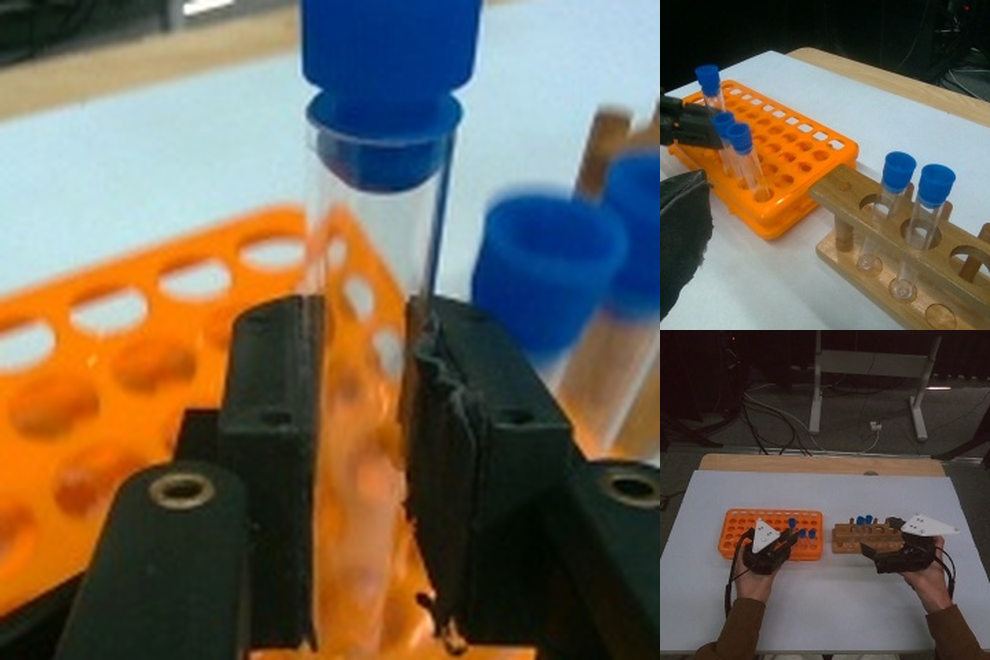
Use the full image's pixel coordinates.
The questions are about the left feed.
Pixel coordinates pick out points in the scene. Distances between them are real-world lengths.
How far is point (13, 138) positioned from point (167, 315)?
0.194 m

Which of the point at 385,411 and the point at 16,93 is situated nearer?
the point at 385,411

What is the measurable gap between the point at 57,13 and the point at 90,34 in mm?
164

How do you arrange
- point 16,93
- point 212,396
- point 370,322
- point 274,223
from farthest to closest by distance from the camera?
point 16,93 > point 274,223 > point 212,396 > point 370,322

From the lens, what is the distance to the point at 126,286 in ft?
0.617

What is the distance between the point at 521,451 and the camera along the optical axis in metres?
0.071

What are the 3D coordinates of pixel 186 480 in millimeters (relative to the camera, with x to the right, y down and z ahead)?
(-13, 13, 69)

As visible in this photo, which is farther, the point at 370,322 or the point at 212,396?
the point at 212,396

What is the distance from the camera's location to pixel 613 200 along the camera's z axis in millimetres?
103

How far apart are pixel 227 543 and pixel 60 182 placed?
276 millimetres

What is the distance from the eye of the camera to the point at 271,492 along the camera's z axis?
0.243 feet

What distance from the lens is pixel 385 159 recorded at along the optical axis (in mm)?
68

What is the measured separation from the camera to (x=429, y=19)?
0.200 ft

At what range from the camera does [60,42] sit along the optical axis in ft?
6.215

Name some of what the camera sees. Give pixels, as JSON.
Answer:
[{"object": "clear test tube", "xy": [381, 174]}]

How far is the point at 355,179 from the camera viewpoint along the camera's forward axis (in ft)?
0.229

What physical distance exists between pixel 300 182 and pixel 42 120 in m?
0.121

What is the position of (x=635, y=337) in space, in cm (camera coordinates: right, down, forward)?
(4.3, 0.1, 11.4)
